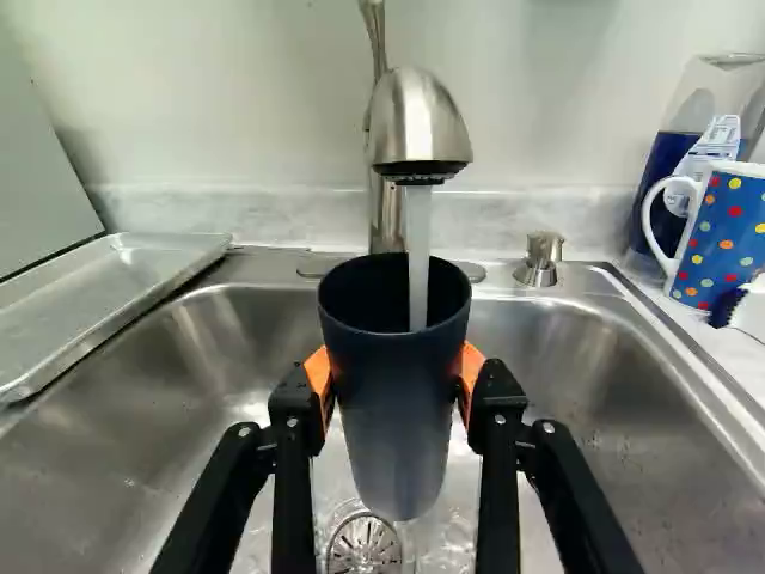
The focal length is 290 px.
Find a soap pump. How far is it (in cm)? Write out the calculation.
Location: (540, 256)
Edges: (533, 286), (543, 231)
Span in pixels = sqrt((543 - 533)**2 + (286 - 231)**2) = 56 px
Physical span ~ 6.8 cm
Depth = focal length * physical span / span in pixels = 290 * 6.8 / 56 = 35.2 cm
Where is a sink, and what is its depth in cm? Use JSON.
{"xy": [574, 396], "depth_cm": 35.2}
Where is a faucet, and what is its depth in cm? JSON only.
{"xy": [418, 120], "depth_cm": 12.5}
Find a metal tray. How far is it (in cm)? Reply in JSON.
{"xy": [109, 293], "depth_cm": 41.1}
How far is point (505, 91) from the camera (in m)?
0.36
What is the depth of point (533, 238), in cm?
35.0
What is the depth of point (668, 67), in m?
0.33
